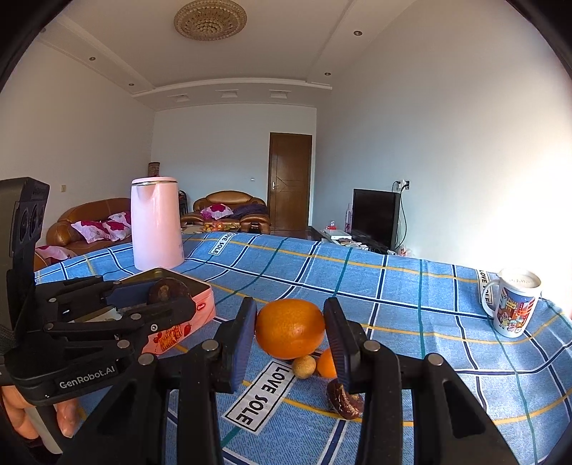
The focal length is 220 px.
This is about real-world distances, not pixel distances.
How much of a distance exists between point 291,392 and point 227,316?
16.1 cm

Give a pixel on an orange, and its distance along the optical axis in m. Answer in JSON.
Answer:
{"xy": [290, 328], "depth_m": 0.109}

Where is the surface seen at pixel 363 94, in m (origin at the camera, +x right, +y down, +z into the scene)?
(0.882, -1.807, 2.044)

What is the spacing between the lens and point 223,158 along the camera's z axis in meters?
4.07

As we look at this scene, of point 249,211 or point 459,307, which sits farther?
point 249,211

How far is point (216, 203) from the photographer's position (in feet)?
12.37

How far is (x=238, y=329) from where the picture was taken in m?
0.09

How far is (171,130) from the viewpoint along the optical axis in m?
3.70

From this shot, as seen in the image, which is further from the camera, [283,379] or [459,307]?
[459,307]

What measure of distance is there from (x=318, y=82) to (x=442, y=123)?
2760 millimetres

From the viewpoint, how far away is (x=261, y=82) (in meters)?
2.94

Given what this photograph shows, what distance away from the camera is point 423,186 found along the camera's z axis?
133.2 cm

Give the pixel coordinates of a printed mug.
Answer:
(515, 303)

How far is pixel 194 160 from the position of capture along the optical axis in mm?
3970

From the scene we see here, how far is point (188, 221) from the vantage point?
3.35 m

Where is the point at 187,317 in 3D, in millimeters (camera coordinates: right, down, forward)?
(-71, 49, 136)

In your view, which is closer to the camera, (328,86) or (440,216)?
(440,216)

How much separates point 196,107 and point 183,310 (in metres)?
4.98

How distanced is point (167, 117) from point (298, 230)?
3882 mm
